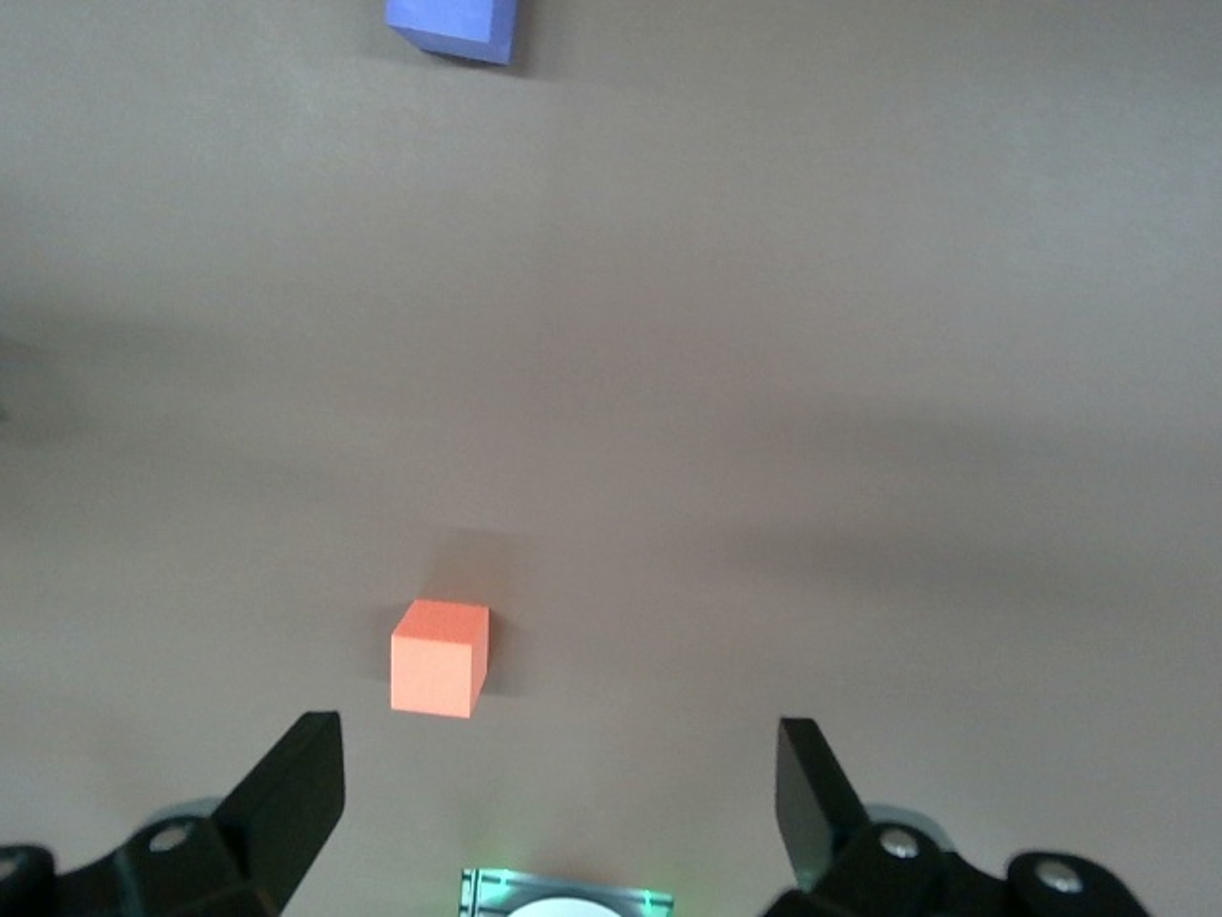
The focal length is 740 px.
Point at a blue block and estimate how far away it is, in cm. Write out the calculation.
Location: (472, 29)
Edge pixels: (398, 32), (512, 32)
Apparent size = 512 − 398 = 114 px
Real size ≈ 6.6 cm
Distance = focal length × real size ÷ apparent size = 740 × 6.6 ÷ 114 = 42.8 cm
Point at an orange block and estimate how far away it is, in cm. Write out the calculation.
Location: (440, 640)
Edge pixels: (433, 714), (444, 602)
Apparent size = √((444 − 433)² + (714 − 602)²) = 113 px
Real size ≈ 8.4 cm
Distance = focal length × real size ÷ apparent size = 740 × 8.4 ÷ 113 = 55.0 cm
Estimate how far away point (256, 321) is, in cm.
52.8
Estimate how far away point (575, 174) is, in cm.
48.9
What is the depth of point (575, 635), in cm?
59.5
